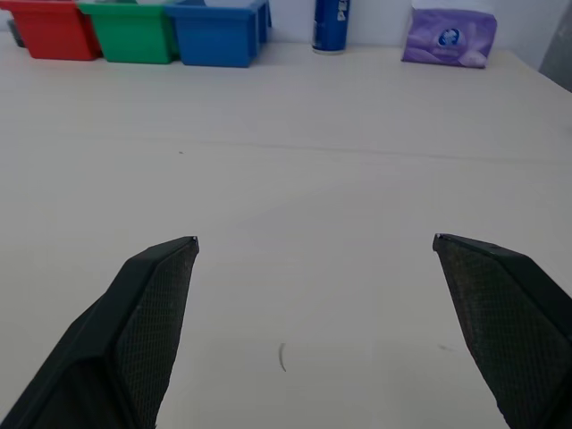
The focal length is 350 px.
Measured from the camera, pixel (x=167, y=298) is 7.9 cm away.
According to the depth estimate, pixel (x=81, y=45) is 57.6 cm from the camera.
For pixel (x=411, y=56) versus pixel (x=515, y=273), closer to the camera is pixel (x=515, y=273).
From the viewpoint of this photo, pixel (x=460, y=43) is 59.2 cm away.
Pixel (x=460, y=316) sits 9.0 cm from the camera.
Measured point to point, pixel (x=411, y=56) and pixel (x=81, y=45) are 54.8 cm apart.
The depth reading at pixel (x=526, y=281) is 6.9 cm.
